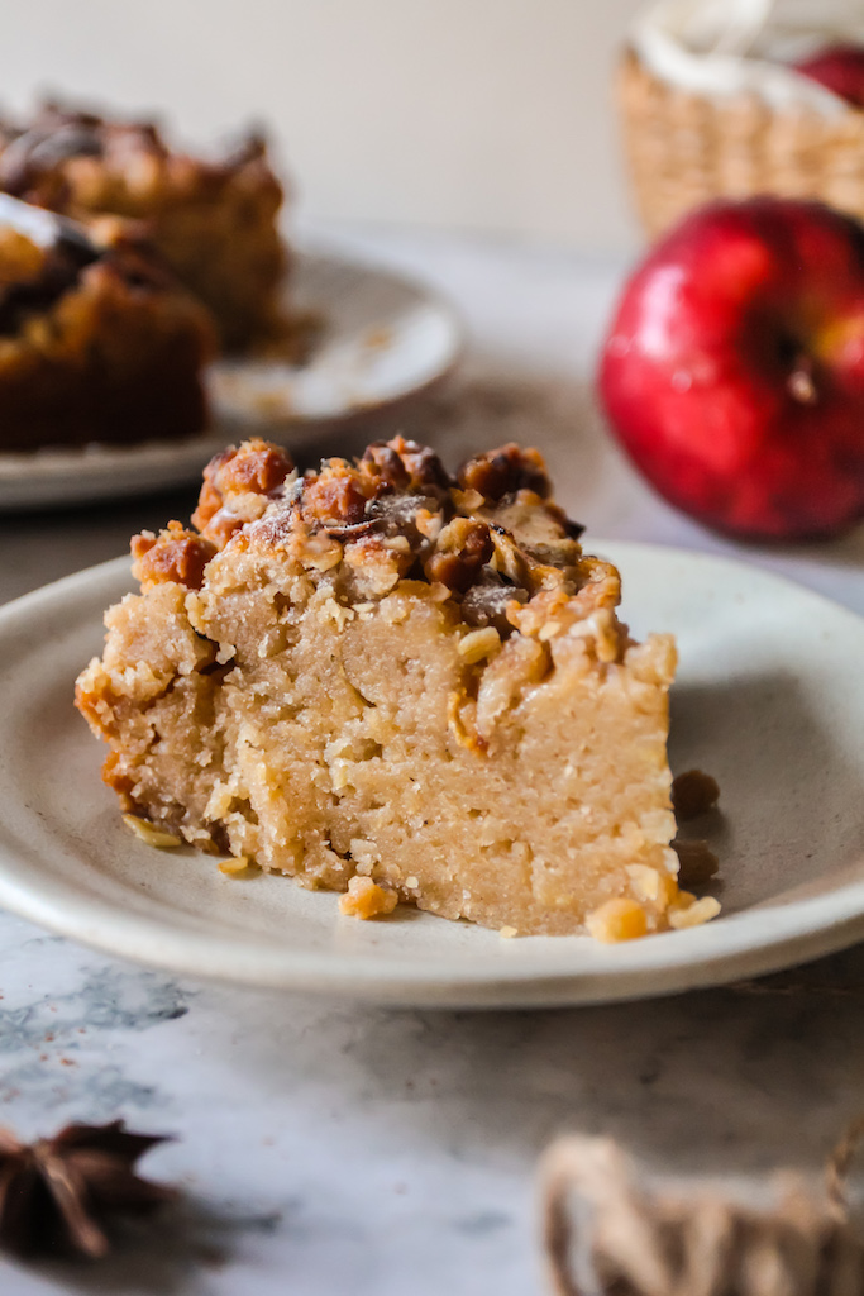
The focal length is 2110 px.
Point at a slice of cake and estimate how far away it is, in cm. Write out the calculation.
Location: (397, 696)
Edge pixels: (133, 567), (714, 904)
Span in the image = sqrt((714 - 133)^2 + (904 - 567)^2) = 672 px
Real span ≈ 11.0 cm
Distance from the camera = focal length * real span / span in the image = 2110 * 11.0 / 672 = 34.5 cm
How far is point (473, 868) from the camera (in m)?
0.339
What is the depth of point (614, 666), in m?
0.326
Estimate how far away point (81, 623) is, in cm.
39.1
